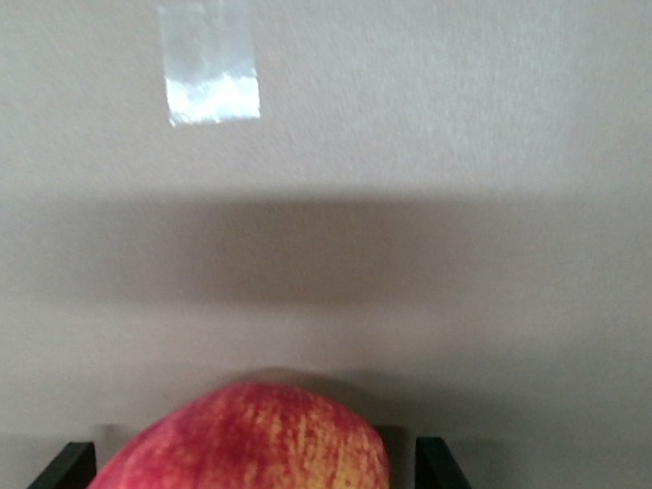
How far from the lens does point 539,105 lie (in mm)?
136

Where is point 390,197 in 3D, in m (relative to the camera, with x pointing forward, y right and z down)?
(0.140, 0.016, -0.012)

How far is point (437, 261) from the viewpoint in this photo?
0.142 meters

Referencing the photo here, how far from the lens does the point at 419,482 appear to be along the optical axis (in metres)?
0.143

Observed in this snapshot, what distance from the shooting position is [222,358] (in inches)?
5.78

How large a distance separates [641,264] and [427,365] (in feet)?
0.196

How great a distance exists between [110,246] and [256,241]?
3.9 cm

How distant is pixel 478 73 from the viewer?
0.443ft

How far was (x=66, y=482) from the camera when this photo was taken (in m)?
0.126

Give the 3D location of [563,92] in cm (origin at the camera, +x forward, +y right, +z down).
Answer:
(13.6, 5.8, -3.7)

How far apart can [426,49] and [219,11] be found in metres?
0.052

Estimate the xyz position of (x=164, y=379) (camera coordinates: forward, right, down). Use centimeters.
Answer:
(14.8, -4.5, 3.7)

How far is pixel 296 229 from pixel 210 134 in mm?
33

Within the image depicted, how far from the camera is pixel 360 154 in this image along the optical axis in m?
0.138

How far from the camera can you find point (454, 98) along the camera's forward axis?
136 mm

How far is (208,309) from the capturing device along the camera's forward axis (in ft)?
0.474

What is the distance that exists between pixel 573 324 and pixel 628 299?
0.015 metres

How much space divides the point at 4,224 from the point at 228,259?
62 millimetres
